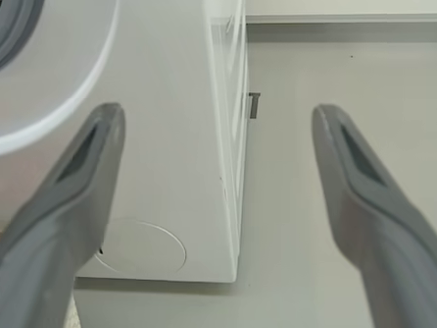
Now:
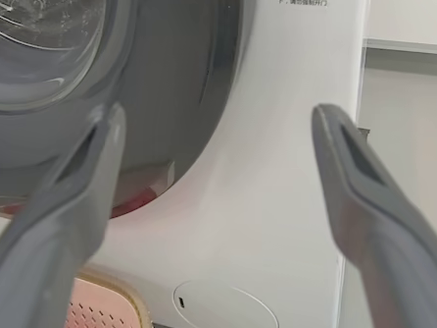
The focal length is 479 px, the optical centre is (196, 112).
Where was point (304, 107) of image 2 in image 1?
[172, 48]
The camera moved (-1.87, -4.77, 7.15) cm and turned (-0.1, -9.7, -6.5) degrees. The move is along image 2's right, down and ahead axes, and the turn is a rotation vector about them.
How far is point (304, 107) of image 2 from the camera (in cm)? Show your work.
Same point in image 1: (172, 48)
Lens distortion: small
Corrected for the turn = (172, 48) rotated by (0.1, 9.7, 6.5) degrees = (261, 49)
Disparity in y = 49 - 107 = -58 px
Pixels from centre = 49 - 112 = -63 px
Depth = (focal length × move down - pixels from centre × move ahead) / disparity = (479 × (-4.77) - (-63) × 7.15) / (-58) = (-2284.83 - (-450.45)) / (-58) = -1834.38 / (-58) = 31.6 cm
